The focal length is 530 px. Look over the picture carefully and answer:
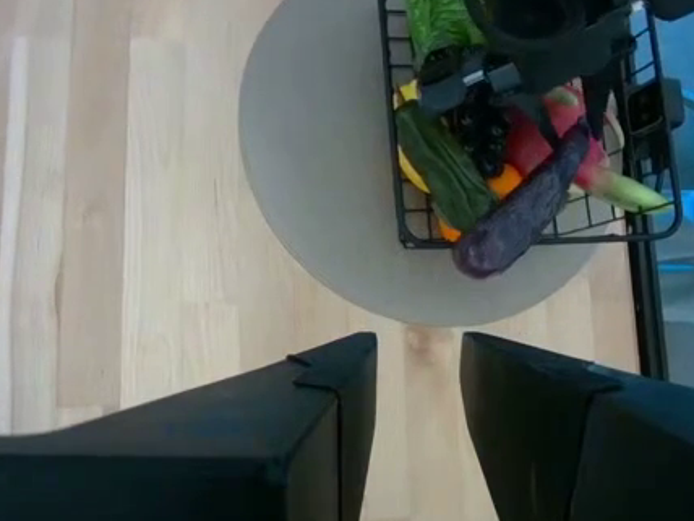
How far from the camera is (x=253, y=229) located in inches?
18.42

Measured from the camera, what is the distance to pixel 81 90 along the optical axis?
467 millimetres

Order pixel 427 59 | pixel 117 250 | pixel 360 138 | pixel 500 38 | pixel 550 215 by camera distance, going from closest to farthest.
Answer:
1. pixel 500 38
2. pixel 550 215
3. pixel 427 59
4. pixel 117 250
5. pixel 360 138

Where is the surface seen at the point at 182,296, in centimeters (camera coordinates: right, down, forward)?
(-13.8, 3.0, 44.9)

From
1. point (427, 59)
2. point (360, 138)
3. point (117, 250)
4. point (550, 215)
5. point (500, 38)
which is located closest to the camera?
point (500, 38)

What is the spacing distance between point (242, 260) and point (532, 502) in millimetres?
408

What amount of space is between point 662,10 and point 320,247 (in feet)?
1.00

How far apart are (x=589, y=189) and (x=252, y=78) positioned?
1.038 feet

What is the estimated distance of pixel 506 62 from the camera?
0.33 m

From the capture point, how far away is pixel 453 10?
41.9 cm

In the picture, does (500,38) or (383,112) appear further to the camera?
(383,112)

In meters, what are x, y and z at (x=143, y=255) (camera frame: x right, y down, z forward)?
(-0.171, -0.004, 0.451)

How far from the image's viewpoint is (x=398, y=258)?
0.48 m

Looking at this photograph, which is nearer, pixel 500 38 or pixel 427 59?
pixel 500 38

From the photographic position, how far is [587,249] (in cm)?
51.1

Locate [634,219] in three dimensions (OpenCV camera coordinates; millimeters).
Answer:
(287, -41, 507)

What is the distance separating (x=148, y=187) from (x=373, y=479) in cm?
31.6

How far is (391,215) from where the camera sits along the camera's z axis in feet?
1.60

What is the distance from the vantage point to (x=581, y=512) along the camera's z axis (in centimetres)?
6.0

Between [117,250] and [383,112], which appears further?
[383,112]

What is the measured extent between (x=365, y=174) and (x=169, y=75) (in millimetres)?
197

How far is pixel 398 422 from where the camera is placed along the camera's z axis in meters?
0.46

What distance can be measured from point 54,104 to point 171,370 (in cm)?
24.9
